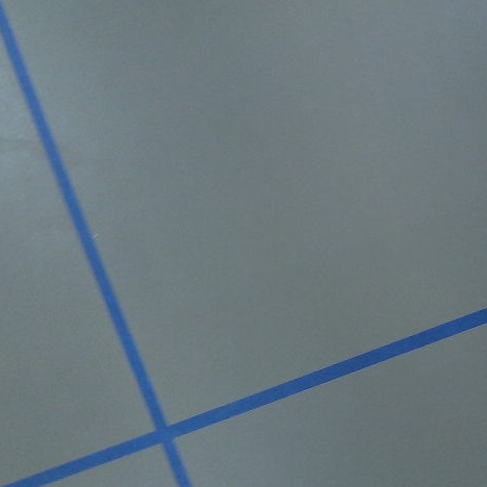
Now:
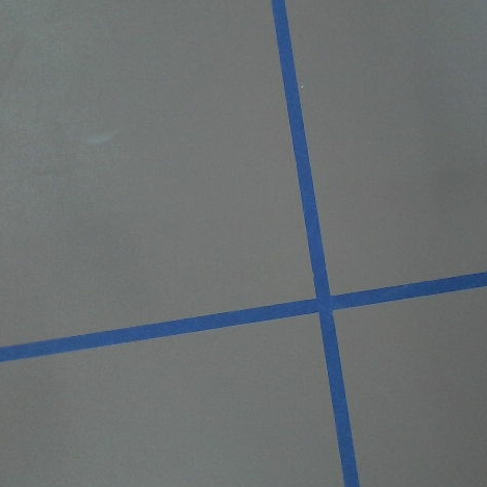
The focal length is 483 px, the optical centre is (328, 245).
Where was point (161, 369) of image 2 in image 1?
out of view
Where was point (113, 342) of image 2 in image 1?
out of view
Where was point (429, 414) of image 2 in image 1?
out of view
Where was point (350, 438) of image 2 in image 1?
out of view
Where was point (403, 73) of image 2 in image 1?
[157, 207]
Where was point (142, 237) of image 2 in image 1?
out of view
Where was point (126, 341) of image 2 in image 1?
out of view
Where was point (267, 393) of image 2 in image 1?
out of view
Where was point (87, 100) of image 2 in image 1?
out of view
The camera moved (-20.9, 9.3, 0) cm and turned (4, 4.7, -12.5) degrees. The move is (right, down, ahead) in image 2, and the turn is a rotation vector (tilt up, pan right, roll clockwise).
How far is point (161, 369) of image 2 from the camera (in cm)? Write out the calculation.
Match in image 1: out of view, so can't triangulate
Depth by eye ≈ 34.1 cm
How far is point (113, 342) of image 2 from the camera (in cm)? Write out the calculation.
Match in image 1: out of view, so can't triangulate
Depth by eye ≈ 34.2 cm
